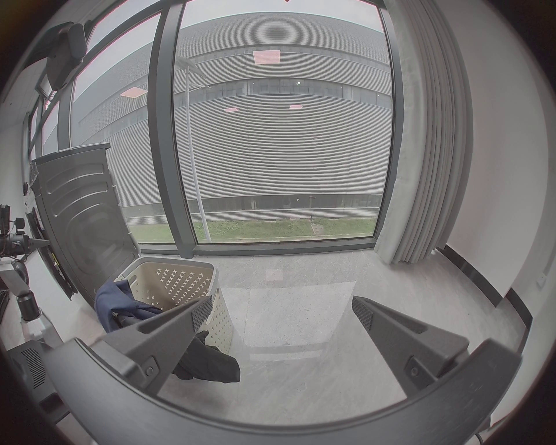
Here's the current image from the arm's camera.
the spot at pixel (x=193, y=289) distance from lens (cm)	51.7
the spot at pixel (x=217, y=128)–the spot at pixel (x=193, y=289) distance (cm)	85.4
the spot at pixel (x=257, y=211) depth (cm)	100.2
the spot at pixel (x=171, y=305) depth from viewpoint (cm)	56.1
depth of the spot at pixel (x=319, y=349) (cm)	47.5
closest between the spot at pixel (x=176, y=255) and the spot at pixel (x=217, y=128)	spot at pixel (x=217, y=128)
